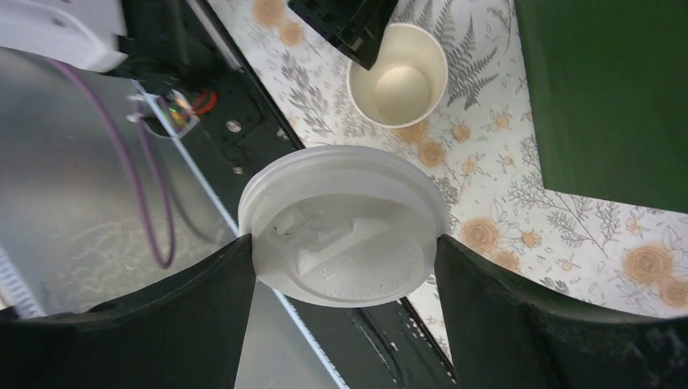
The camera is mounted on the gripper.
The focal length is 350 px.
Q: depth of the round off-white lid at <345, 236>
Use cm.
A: I'd estimate 13.8 centimeters.
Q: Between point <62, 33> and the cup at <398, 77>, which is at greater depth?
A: I'd go with the cup at <398, 77>.
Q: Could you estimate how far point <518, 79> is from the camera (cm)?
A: Somewhere near 36.9 centimeters.
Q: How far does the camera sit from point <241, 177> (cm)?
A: 43.5 centimeters, roughly.
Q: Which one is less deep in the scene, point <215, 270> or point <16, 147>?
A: Going with point <215, 270>.
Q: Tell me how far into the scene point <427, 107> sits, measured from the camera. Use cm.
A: The camera is 35.8 centimeters from point <427, 107>.
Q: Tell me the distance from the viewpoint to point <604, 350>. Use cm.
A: That's 5.0 centimeters.
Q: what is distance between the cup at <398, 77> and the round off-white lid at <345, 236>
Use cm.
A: Roughly 27.6 centimeters.
